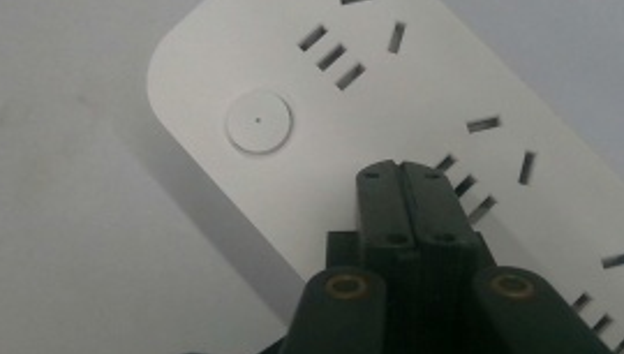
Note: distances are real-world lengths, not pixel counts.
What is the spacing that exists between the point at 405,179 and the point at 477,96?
3.4 centimetres

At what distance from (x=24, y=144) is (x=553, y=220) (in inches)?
5.61

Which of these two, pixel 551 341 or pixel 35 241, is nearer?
pixel 551 341

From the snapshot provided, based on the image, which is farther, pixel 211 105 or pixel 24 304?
pixel 24 304

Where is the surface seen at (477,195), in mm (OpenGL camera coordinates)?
(36, -4, -108)

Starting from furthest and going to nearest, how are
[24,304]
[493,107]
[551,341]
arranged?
[24,304]
[493,107]
[551,341]

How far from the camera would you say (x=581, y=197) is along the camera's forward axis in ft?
0.35

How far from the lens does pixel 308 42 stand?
0.12m

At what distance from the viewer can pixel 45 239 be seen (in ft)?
0.47

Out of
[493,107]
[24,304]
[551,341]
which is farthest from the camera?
[24,304]

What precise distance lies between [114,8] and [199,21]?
1.98 inches

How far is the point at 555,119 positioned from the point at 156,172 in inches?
4.17

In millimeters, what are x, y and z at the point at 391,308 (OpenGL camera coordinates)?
(12, -19, -72)

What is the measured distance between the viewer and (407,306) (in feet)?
0.24

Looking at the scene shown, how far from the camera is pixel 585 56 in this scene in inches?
5.69

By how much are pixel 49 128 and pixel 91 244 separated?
0.04m

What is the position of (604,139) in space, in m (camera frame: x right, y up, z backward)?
(0.085, 0.011, -0.141)

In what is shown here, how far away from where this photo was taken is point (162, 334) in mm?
140

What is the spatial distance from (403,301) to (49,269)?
0.367 ft

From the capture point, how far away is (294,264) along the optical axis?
109mm

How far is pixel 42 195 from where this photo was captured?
0.15 metres

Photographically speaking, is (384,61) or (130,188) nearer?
(384,61)

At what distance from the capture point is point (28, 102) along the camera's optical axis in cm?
15.0
